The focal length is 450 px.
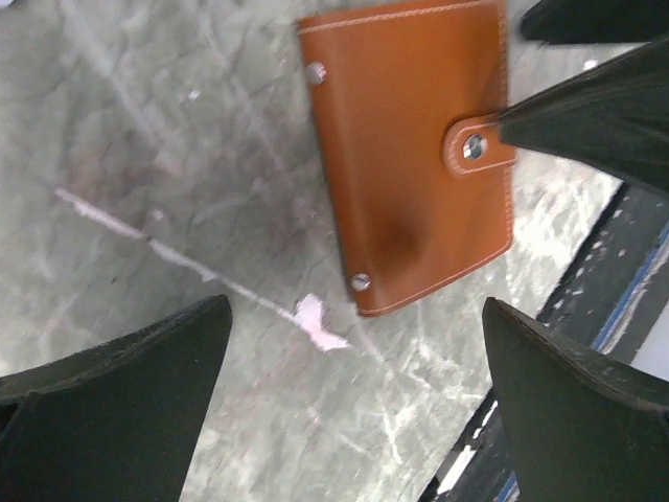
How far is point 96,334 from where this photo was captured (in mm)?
141

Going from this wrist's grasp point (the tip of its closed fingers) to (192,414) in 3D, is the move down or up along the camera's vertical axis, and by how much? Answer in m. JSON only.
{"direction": "down", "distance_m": 0.026}

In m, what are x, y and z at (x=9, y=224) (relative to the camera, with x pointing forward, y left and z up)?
(0.123, 0.084, 0.007)

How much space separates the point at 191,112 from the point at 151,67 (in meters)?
0.01

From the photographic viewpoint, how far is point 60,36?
116mm

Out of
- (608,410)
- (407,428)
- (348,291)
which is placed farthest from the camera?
(407,428)

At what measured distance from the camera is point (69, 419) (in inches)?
3.00

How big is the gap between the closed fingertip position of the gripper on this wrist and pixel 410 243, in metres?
0.04

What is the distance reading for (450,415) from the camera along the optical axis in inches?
9.19

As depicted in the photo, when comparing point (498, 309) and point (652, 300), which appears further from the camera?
point (652, 300)

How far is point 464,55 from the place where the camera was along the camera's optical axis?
6.13 inches

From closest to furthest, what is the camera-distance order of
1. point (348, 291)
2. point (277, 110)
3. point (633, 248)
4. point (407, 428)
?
point (277, 110), point (348, 291), point (407, 428), point (633, 248)

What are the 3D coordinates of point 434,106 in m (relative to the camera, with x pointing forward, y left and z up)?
(0.155, -0.035, 0.051)

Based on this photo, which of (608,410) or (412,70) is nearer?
(608,410)

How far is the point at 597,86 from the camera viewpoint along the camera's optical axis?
0.12 m

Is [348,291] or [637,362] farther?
[637,362]

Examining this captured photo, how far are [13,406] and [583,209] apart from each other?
253mm

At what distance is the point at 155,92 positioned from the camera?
0.13m

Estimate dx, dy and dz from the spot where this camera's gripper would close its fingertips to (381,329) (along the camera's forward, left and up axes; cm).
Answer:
(4.4, -1.4, -1.6)

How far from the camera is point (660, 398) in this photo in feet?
0.22

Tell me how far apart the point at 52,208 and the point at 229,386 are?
0.268ft

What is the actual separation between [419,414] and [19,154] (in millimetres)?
191

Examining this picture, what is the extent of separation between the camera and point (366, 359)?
194 mm

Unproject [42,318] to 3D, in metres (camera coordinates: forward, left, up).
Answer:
(0.133, 0.082, -0.019)

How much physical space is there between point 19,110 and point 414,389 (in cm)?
18.2

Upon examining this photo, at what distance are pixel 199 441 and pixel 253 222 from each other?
0.08m

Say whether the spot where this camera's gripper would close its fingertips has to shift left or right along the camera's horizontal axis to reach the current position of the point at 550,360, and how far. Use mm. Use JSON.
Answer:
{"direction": "right", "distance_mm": 39}
